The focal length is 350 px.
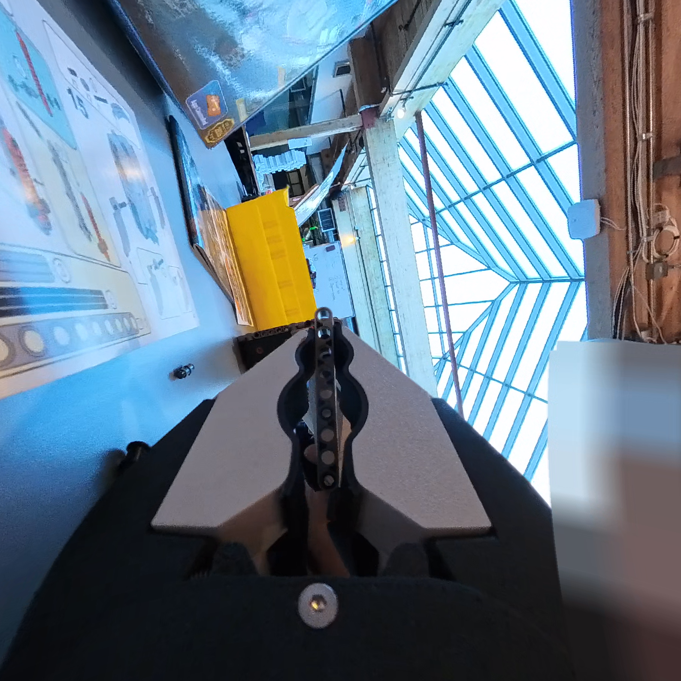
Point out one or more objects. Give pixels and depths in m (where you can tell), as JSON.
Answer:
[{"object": "loose black pin", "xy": [183, 371], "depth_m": 0.167}, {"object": "black assembly", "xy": [260, 347]}, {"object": "yellow bin", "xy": [269, 264], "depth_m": 0.554}, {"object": "open instruction booklet", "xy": [28, 219], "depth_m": 0.079}]

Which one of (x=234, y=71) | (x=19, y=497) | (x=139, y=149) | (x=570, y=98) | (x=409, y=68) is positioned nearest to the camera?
(x=19, y=497)

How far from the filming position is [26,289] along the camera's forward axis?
0.235ft

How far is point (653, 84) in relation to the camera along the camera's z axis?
88.51 inches

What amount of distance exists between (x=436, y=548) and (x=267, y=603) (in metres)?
0.030

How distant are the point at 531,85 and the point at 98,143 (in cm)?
618.9

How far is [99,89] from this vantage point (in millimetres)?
165

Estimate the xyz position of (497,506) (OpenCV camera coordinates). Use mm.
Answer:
(31, 33, 67)

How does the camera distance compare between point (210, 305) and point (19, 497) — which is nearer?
point (19, 497)

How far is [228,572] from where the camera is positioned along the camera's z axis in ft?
0.176

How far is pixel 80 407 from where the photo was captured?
0.302 feet

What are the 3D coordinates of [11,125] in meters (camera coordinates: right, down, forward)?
(-0.080, -0.052, 0.085)

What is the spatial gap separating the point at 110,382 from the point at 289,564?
13.5 centimetres

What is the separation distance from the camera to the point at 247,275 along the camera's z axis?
21.84 inches

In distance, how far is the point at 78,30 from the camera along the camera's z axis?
163 millimetres

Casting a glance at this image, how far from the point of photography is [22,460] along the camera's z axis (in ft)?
0.228

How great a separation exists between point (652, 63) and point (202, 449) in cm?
327.6

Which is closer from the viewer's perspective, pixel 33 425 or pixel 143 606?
pixel 143 606
